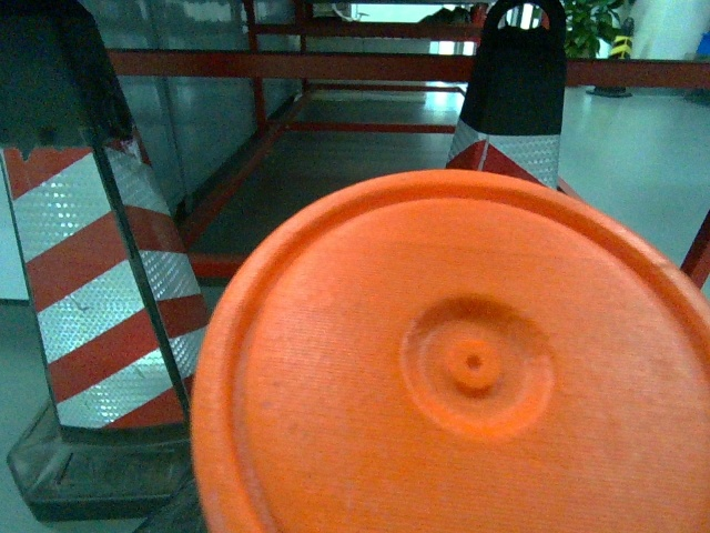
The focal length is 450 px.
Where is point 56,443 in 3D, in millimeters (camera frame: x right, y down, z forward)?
(-462, 249, 673)

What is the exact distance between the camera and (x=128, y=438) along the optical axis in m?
0.653

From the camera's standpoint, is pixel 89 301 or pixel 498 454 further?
pixel 89 301

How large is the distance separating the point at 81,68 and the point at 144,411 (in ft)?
1.457

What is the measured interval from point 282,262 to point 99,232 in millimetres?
538

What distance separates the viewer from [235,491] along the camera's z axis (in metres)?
0.064

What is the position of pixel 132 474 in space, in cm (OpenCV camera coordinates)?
(-33.2, 28.2, 64.2)

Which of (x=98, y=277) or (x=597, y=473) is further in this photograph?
(x=98, y=277)

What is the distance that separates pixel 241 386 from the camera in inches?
2.80

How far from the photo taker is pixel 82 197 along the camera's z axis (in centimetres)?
50.4

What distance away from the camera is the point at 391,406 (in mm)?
69

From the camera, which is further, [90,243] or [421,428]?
[90,243]

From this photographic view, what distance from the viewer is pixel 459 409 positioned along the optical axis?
6.9 cm

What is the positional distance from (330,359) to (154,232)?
1.929 ft

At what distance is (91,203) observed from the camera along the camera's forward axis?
50.9cm

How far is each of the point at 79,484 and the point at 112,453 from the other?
0.174 ft

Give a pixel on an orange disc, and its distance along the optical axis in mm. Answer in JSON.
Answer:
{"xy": [466, 368], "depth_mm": 69}

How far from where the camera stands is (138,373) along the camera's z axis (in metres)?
0.612
